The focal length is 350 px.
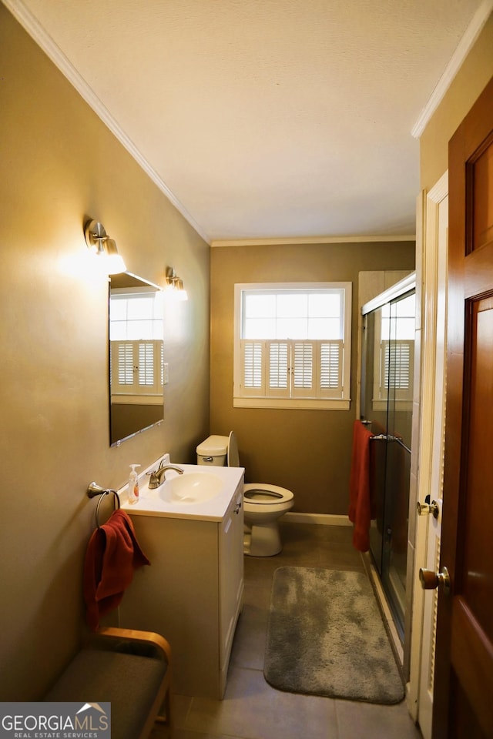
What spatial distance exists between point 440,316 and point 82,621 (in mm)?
1809

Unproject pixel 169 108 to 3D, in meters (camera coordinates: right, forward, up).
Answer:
(-0.31, 1.40, 1.06)

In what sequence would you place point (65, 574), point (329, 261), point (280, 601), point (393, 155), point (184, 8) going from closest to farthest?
point (184, 8) < point (65, 574) < point (393, 155) < point (280, 601) < point (329, 261)

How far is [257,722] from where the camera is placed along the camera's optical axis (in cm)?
143

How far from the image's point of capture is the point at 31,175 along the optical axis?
1057mm

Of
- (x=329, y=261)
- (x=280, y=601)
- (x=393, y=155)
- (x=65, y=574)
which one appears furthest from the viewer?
(x=329, y=261)

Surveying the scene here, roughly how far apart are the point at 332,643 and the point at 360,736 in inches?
17.0

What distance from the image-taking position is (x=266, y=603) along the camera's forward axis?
6.98 ft

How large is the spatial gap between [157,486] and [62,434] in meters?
0.74

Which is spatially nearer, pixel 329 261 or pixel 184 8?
pixel 184 8

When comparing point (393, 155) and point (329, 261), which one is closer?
point (393, 155)

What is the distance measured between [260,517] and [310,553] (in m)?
0.54

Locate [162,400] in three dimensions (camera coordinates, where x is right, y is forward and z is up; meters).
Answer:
(-0.50, 2.07, -0.19)

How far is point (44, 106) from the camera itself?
3.61 ft

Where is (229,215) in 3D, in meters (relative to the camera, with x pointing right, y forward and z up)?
(-0.13, 2.51, 1.12)

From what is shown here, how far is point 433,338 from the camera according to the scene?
53.7 inches

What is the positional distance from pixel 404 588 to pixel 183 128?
2.55 metres

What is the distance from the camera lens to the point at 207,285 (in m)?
3.05

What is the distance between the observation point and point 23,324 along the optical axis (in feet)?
3.39

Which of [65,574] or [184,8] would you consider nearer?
[184,8]

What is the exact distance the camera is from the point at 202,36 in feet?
3.54

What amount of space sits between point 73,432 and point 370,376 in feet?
7.07

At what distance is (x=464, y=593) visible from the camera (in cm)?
80
